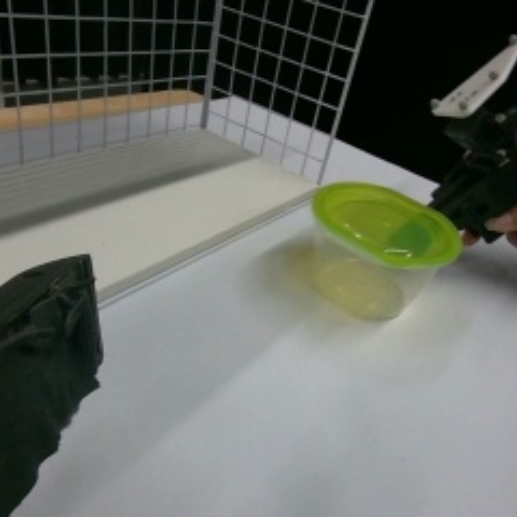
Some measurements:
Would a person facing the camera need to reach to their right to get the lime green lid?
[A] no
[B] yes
A
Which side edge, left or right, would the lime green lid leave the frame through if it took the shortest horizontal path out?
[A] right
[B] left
A
